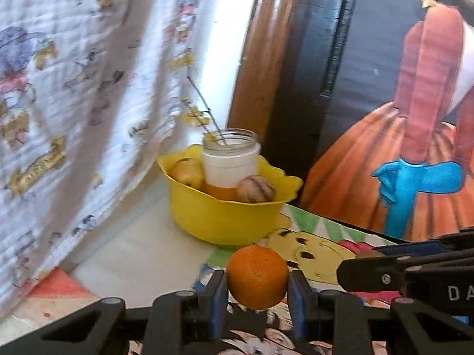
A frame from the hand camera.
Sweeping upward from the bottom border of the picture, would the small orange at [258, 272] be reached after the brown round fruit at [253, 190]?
no
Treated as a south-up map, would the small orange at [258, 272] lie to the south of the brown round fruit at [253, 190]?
no
